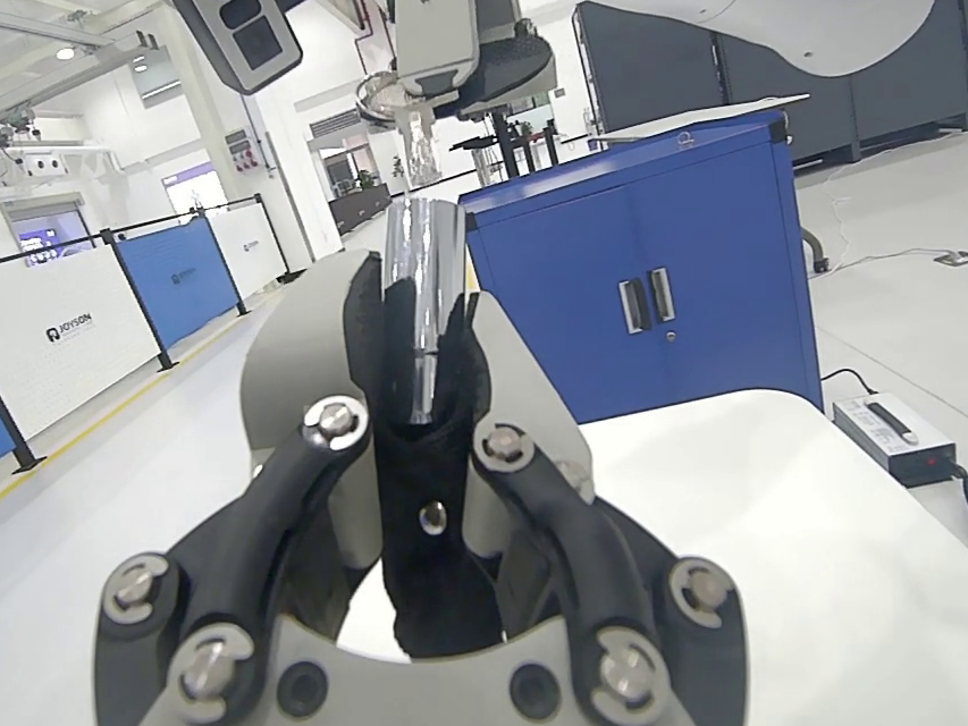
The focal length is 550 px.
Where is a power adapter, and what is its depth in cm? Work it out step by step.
Location: (883, 424)
Edges: (845, 399), (949, 479)
Size in the image = sqrt((949 - 845)**2 + (479 - 399)**2) = 131 px
True size ~ 28.0 cm
Depth = focal length * true size / size in the image = 550 * 28.0 / 131 = 117.6 cm
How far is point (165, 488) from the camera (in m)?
2.235
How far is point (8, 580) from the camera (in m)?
1.884
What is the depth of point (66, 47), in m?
5.396
